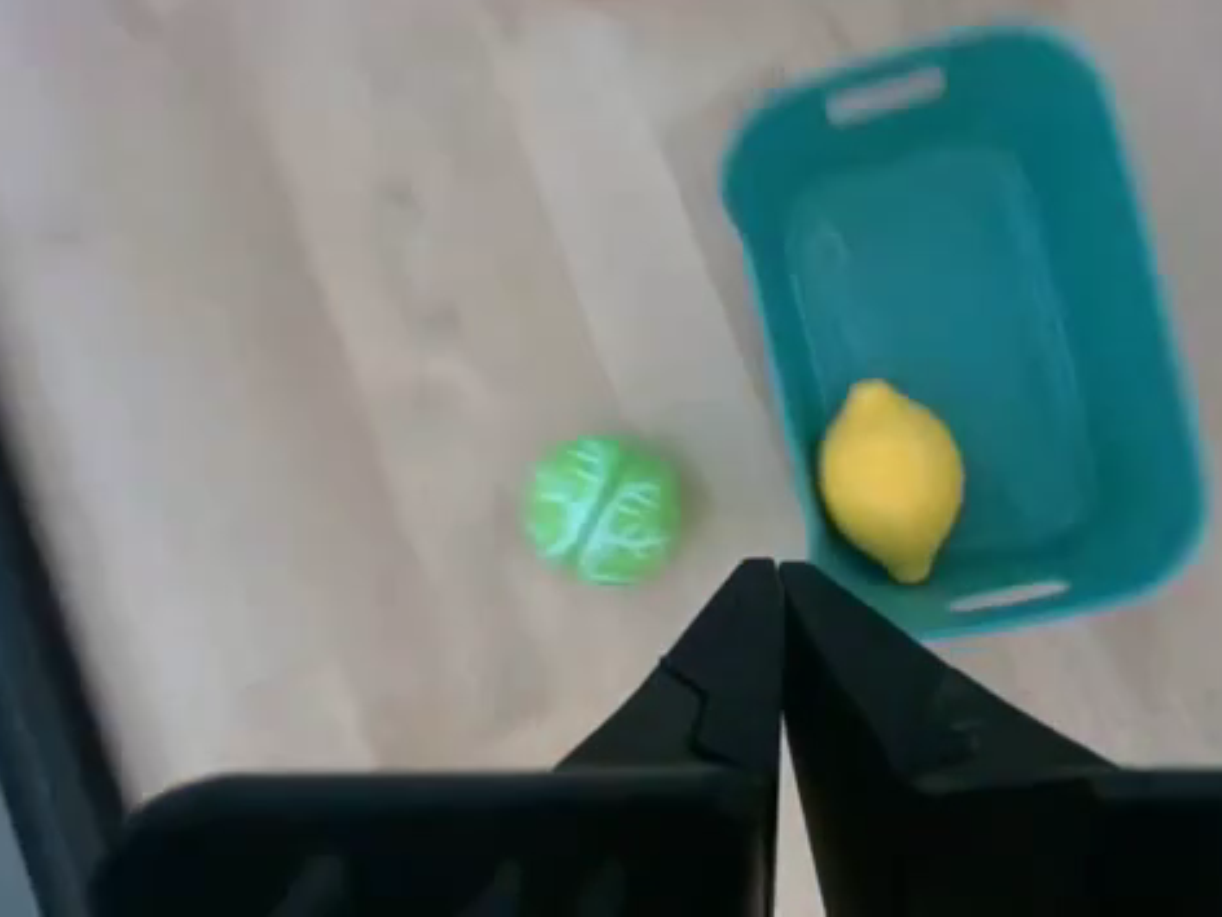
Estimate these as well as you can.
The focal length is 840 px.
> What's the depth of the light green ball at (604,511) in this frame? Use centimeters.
26.0
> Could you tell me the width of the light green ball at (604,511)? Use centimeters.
5.0
